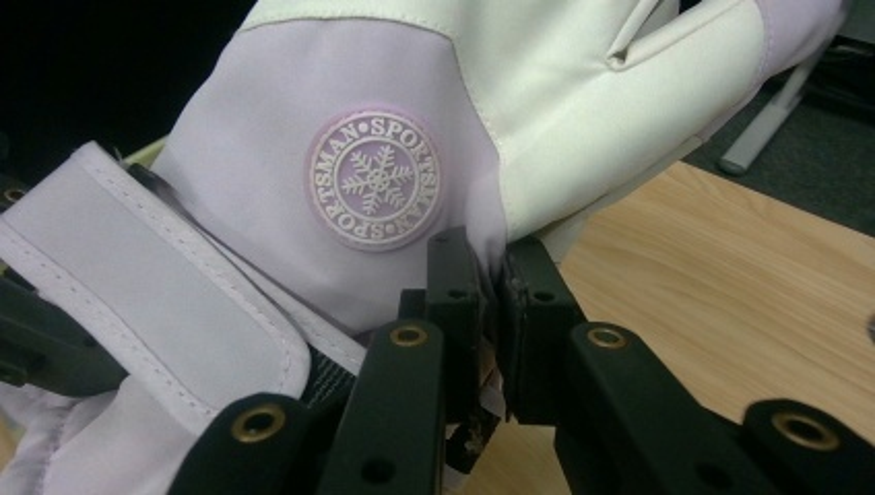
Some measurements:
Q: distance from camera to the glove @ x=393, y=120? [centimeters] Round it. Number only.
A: 9
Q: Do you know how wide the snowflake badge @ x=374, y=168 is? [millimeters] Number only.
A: 28
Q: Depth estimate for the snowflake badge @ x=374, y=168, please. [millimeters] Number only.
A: 94
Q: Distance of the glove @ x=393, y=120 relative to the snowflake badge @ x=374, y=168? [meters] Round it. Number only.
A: 0.01
